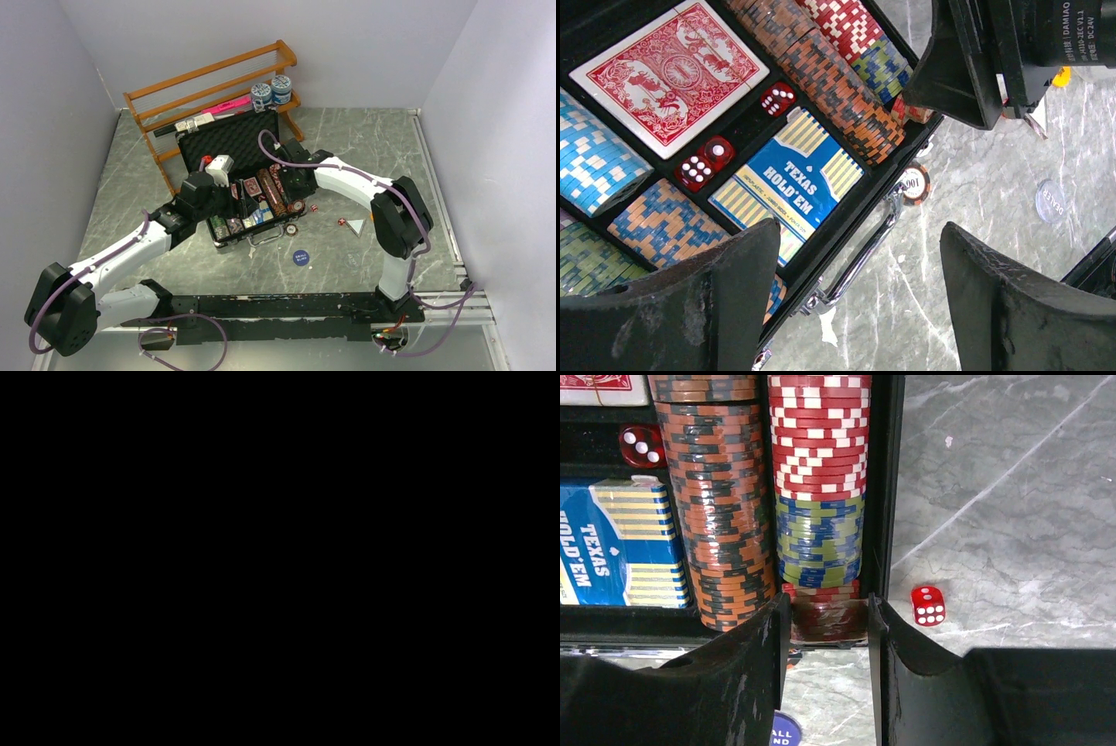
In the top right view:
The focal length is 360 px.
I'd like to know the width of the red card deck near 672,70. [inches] 3.5 inches
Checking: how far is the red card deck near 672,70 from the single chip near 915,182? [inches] 8.0 inches
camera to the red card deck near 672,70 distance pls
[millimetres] 216 millimetres
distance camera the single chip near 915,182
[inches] 12.7 inches
